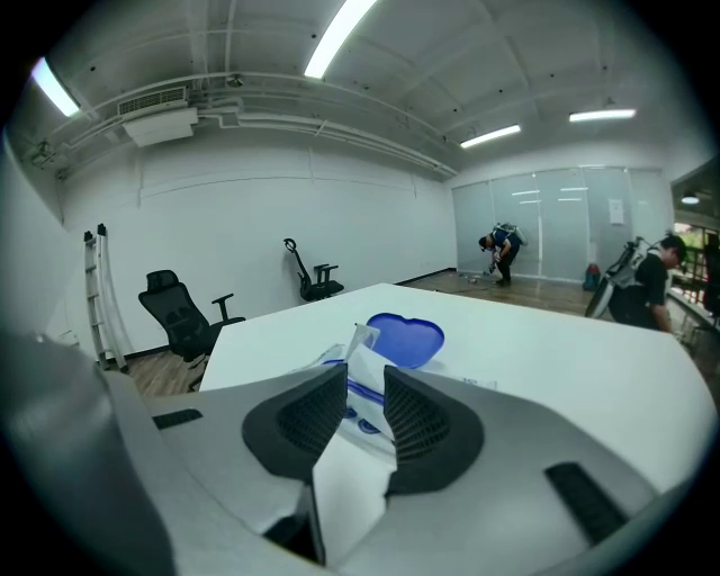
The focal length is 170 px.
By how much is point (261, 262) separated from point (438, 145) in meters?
4.547

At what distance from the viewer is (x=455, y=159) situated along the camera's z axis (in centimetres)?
360.2

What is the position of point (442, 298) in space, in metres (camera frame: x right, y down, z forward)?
(0.221, 0.037, 0.441)

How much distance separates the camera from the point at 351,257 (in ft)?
9.316

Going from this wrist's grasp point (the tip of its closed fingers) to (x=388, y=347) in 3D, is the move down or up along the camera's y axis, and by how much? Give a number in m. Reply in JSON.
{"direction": "down", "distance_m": 0.025}

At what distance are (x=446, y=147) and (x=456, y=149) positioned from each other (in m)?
0.506

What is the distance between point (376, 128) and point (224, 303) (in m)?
3.733

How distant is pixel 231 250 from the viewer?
192.0cm

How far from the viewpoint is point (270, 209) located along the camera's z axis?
2122 millimetres

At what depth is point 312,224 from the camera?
2454 millimetres

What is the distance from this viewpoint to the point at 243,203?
1922 millimetres

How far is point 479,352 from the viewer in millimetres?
206

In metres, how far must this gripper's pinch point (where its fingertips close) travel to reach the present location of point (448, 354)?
0.175

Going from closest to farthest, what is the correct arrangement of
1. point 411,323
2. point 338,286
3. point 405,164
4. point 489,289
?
point 411,323 < point 338,286 < point 489,289 < point 405,164

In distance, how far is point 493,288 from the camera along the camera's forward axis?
8.541 feet

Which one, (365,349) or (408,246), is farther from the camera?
(408,246)

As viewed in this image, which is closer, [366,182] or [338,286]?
[338,286]

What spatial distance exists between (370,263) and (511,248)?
284.1 cm

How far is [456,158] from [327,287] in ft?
15.544

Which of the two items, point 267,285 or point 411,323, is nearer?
point 411,323

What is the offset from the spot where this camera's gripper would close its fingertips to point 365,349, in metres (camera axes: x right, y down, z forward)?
(0.009, 0.007, 0.047)

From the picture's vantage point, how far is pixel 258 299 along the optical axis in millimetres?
2164

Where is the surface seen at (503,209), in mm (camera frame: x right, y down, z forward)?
(3207, -1718, 3019)

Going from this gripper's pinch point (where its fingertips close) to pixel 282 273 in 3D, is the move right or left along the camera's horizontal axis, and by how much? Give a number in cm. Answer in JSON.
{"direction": "left", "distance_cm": 113.9}

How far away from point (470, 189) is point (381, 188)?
2.467 m

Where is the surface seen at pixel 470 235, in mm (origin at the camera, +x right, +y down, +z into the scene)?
(2773, -1269, 3830)

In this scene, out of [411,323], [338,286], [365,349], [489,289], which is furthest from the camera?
[489,289]
